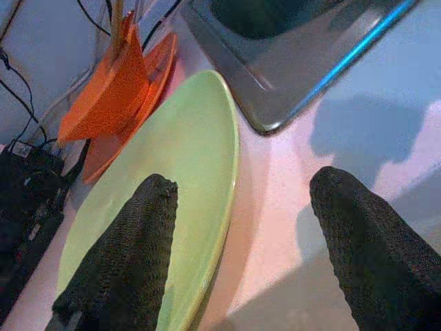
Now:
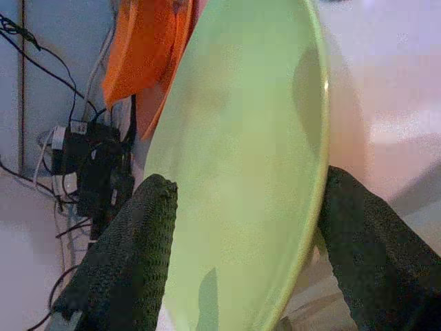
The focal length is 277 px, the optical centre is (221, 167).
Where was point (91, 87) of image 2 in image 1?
[49, 114]
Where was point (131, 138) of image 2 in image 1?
[73, 175]
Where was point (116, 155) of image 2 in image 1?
[51, 188]
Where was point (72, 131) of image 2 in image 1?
[12, 151]
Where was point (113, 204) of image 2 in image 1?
[30, 239]
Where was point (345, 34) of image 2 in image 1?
[262, 157]
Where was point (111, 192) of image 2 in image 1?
[33, 226]
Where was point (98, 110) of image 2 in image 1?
[48, 138]
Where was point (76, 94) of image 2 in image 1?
[31, 119]
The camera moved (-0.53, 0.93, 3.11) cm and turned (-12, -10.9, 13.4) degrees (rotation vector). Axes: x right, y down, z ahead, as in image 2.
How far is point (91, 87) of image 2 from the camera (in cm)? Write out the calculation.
Match in image 1: (49, 114)
Lens distortion: small
With the camera's turn undone = (49, 114) rotated by (12, 10.9, -13.4) degrees = (95, 94)
Disparity in y = 94 - 87 = 7 px, too small to triangulate
Estimated depth: about 58.5 cm
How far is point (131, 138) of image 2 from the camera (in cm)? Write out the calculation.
Match in image 1: (73, 175)
Lens distortion: small
With the camera's turn undone = (73, 175) rotated by (12, 10.9, -13.4) degrees = (133, 144)
Disparity in y = 144 - 138 = 6 px, too small to triangulate
Estimated depth: about 49.2 cm
